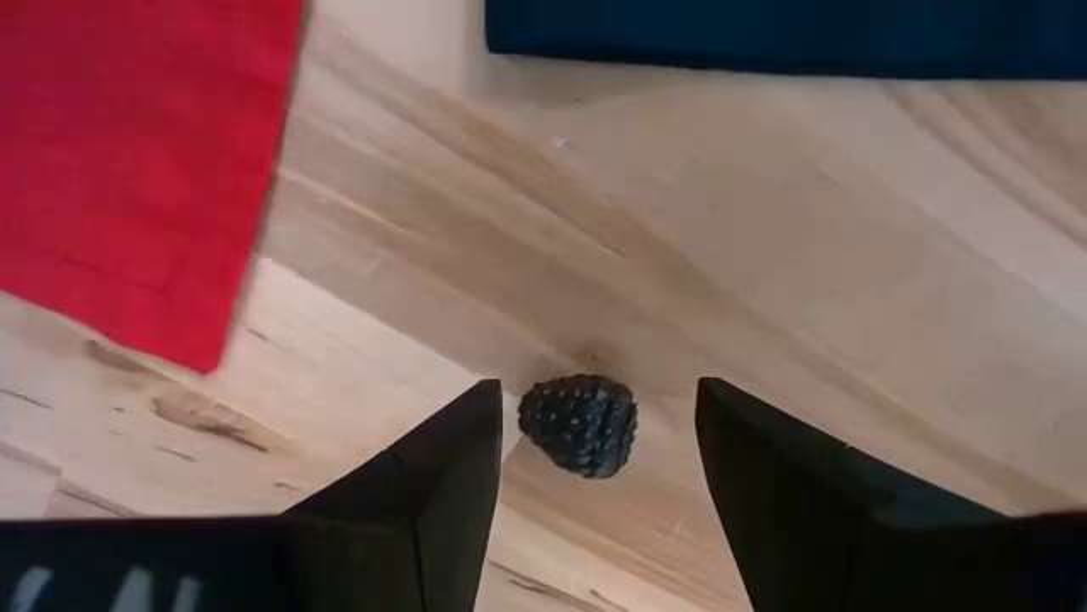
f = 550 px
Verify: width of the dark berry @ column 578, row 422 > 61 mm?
No

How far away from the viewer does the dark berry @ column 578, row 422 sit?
122 mm.

